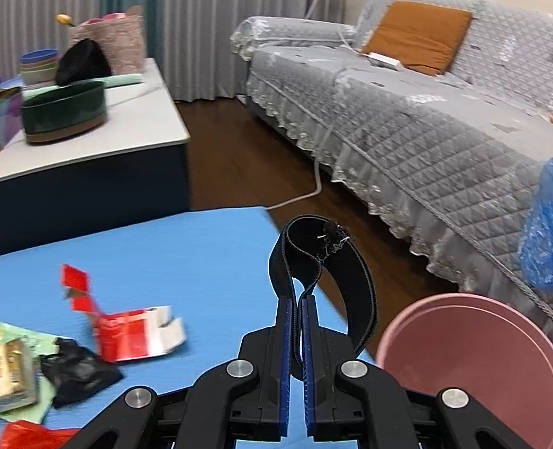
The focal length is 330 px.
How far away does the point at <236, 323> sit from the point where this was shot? About 27.7 cm.
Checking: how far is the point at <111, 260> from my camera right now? About 32.9 cm.
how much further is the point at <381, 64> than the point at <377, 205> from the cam About 31.4 cm.
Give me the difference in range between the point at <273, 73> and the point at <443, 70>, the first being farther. About 20.7 cm.
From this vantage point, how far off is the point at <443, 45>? About 111.6 cm.
